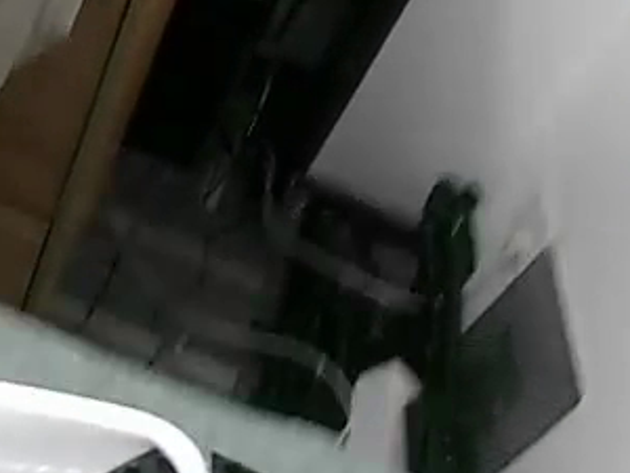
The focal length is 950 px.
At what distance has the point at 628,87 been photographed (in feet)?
3.526

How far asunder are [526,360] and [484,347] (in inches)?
3.74

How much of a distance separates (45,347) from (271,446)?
0.297ft

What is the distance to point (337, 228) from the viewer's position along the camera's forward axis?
1.440 m

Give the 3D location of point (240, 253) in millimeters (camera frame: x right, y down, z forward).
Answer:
(-117, 26, 1494)

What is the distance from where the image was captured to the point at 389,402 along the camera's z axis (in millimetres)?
1196

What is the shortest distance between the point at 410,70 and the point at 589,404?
1.804ft

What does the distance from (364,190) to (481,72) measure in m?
0.276

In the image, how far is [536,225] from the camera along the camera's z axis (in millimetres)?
1165

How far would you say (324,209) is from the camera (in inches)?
57.34

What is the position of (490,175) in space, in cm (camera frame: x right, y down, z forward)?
(23.6, -8.1, 132.8)

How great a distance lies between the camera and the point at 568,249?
1.079 m

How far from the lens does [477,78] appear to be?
1274 millimetres

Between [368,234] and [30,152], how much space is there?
1.875ft

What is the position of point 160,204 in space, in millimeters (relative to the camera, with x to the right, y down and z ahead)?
(-243, -50, 1494)

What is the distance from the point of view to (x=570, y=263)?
106.5cm

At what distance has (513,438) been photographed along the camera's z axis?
1.038m

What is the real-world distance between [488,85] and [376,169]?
0.224m
